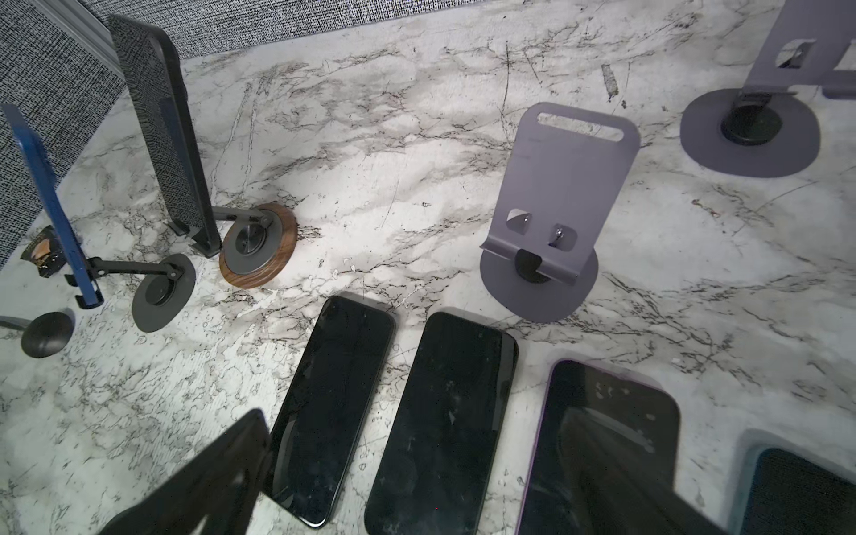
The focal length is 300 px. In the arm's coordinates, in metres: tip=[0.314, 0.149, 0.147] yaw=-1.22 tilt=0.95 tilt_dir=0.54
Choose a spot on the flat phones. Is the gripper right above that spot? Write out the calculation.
Flat phones: at (445, 417)
Going straight down, the gripper lands at: (467, 427)
Error right in the picture ≈ -0.015 m
Error up in the picture ≈ 0.005 m
Picture right, in the arm's axes = (cos(yaw), sin(yaw)) = (cos(-1.22), sin(-1.22)) = (0.344, -0.939)
Picture up, in the arm's axes = (-sin(yaw), cos(yaw)) = (0.939, 0.344)
Move = error right × picture right + error up × picture up = -0.015 × (0.344, -0.939) + 0.005 × (0.939, 0.344) = (0.000, 0.016) m
Target = tip + move = (0.314, 0.149) + (0.000, 0.016) = (0.314, 0.165) m
Length of the move = √(0.000² + 0.016²) = 0.016 m
Lined up (within 0.02 m)? 0.016 < 0.02, so yes
